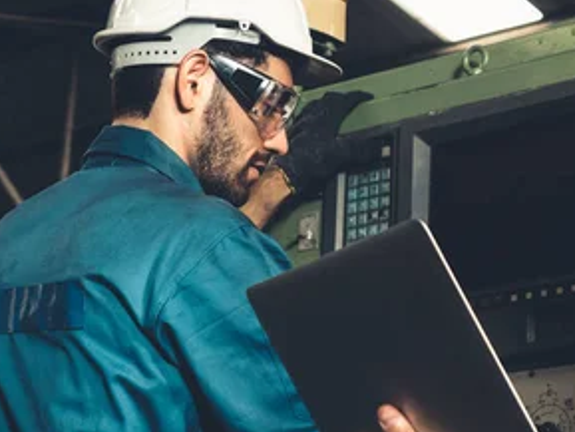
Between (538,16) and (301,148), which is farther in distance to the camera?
(538,16)

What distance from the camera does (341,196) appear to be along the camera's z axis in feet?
9.79

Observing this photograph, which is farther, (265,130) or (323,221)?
(323,221)

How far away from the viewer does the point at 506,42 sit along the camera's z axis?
2856 millimetres

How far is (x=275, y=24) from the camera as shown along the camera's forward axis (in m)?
2.62

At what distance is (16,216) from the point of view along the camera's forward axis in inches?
94.2

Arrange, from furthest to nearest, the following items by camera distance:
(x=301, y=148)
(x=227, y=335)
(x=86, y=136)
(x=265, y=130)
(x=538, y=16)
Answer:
(x=86, y=136) → (x=538, y=16) → (x=301, y=148) → (x=265, y=130) → (x=227, y=335)

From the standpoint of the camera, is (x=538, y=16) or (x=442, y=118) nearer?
(x=442, y=118)

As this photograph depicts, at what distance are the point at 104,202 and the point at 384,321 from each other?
0.66m

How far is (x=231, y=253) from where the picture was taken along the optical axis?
2.21m

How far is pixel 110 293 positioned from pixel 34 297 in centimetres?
12

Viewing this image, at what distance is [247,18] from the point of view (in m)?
2.58

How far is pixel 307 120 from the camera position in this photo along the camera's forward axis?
301 cm

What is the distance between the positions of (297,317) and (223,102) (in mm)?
779

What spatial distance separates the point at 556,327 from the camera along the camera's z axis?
8.42ft

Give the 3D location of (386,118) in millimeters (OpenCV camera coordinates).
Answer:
(175, -172, 2946)

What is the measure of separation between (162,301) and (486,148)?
818mm

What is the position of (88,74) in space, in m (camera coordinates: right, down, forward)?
(-1.04, -0.74, 8.85)

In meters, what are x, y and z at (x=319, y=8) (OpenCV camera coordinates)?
(0.07, -0.44, 3.55)

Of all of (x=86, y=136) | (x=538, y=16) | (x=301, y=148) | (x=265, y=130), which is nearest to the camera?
(x=265, y=130)

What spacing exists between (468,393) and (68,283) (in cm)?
70

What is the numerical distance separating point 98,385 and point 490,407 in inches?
25.9

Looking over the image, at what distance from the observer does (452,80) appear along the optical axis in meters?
2.87
